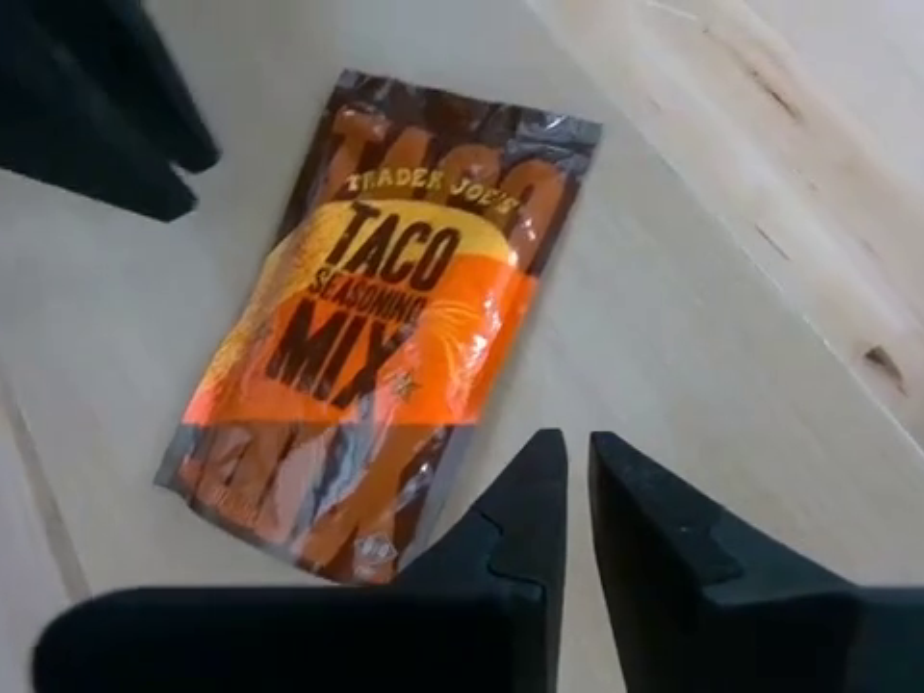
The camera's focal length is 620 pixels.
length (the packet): 125mm
